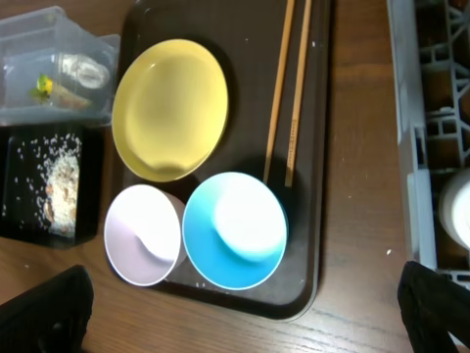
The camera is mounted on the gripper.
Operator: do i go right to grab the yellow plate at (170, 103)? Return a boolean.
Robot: False
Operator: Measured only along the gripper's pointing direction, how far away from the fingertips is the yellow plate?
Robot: 35.4 centimeters.
